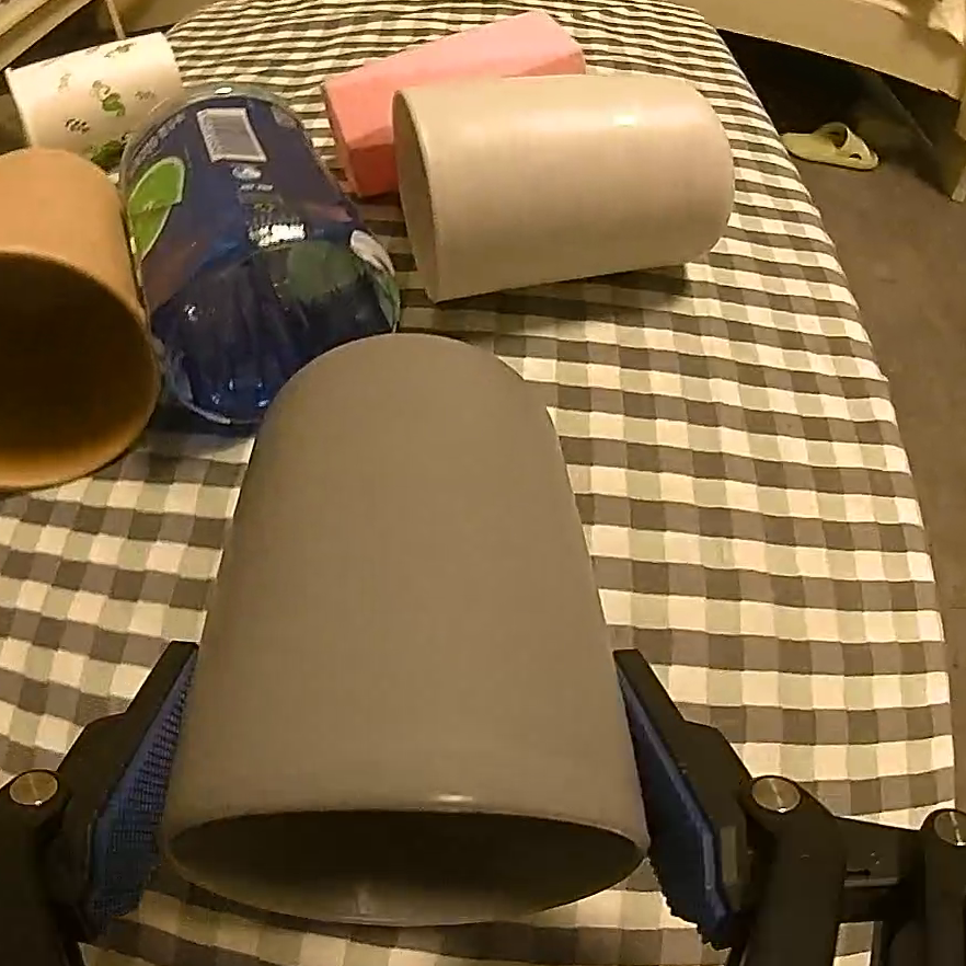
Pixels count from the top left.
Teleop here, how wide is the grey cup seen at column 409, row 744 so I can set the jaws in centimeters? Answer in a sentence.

I'd say 6.0 cm.

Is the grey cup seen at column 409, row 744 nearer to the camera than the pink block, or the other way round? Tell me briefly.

Going with the grey cup.

